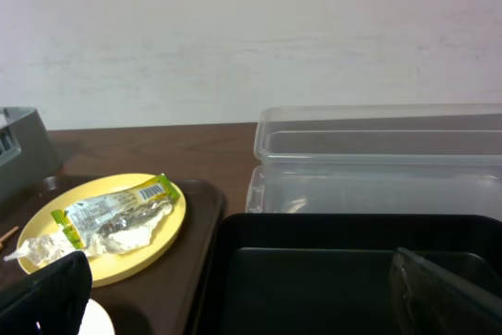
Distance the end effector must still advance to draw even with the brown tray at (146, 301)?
It's 12.7 centimeters.

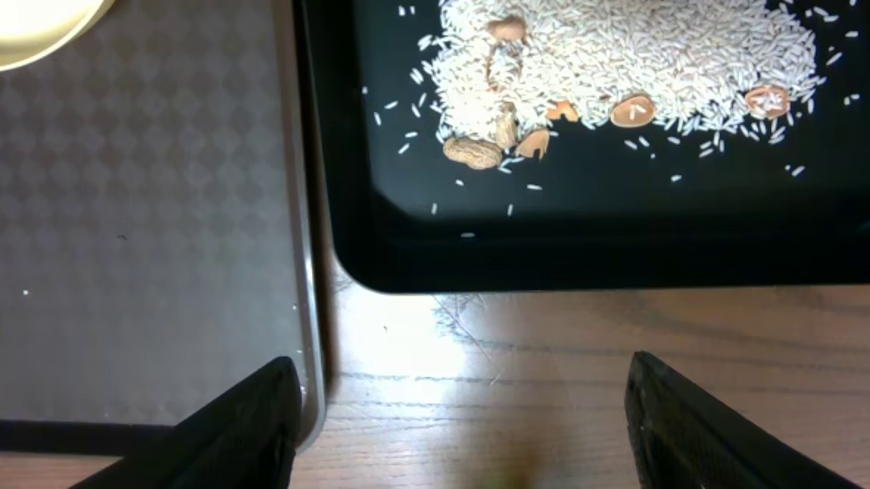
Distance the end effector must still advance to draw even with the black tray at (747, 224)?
It's 14.1 centimeters.

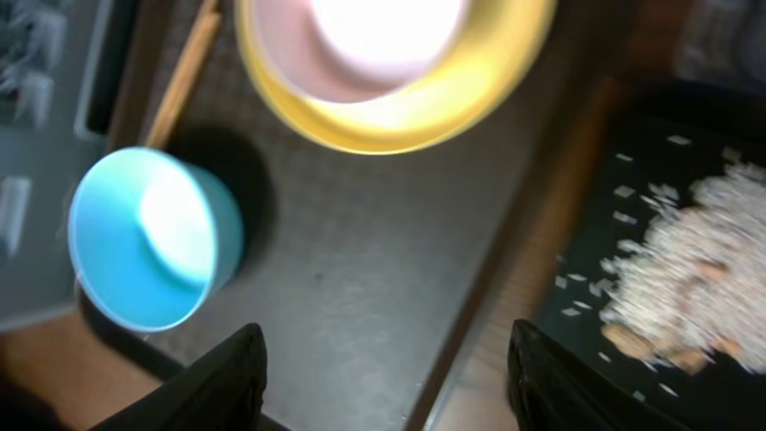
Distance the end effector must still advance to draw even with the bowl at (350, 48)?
It's 19.5 centimeters.

